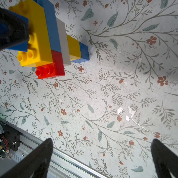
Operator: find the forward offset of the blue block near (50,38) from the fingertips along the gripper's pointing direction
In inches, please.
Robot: 3.2 inches
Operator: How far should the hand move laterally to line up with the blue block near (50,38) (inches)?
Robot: 2.7 inches to the left
